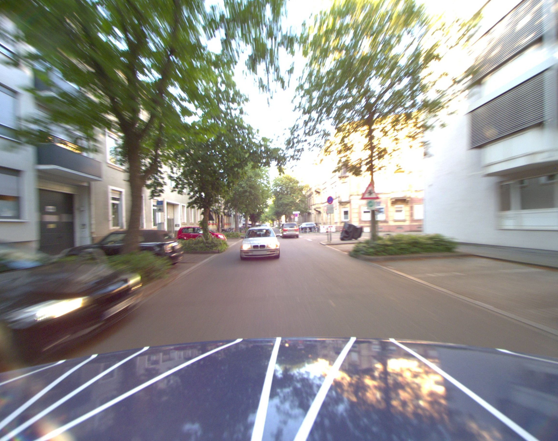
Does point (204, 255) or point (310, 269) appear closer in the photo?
point (310, 269)

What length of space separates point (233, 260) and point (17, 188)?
8.60m

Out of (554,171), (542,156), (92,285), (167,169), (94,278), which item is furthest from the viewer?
(554,171)

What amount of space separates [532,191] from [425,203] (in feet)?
15.2

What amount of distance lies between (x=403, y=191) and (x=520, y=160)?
2031 centimetres

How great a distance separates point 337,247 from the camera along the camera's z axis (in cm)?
1472

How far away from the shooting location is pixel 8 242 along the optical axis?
7.95 m

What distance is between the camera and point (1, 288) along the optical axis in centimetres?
284

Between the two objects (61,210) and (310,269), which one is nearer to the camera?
(310,269)

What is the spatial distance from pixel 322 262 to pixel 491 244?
8136 millimetres

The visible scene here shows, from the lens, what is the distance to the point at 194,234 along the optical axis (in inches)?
621

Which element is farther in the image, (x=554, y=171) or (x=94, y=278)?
(x=554, y=171)

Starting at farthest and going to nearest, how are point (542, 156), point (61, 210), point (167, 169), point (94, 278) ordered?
point (61, 210), point (542, 156), point (167, 169), point (94, 278)

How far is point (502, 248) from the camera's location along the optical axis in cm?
973

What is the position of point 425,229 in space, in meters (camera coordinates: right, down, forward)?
(9.64, 0.61, 14.49)

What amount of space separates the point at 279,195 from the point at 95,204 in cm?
3648

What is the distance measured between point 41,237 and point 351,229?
718 inches

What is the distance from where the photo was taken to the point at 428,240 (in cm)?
965

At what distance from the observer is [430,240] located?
944cm

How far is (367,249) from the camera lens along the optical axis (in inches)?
378

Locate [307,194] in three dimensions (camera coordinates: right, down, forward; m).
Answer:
(7.25, -6.77, 57.13)

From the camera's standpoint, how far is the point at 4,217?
8.08m

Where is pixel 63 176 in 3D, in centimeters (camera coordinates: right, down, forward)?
(-962, -194, 987)
